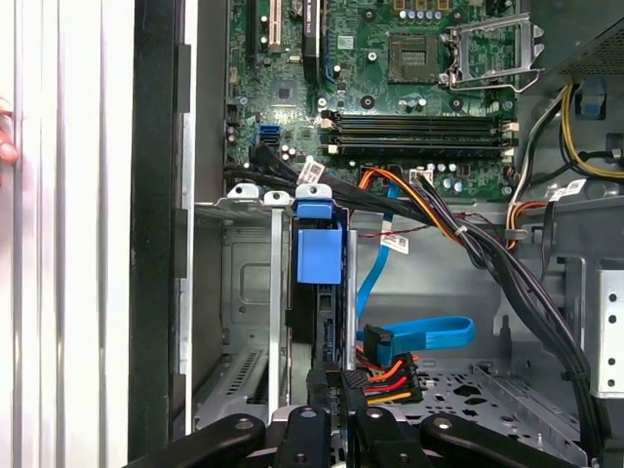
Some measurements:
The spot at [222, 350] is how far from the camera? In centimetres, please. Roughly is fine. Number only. 34
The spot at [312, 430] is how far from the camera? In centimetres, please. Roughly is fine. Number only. 10
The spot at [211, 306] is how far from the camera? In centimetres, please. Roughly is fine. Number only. 30
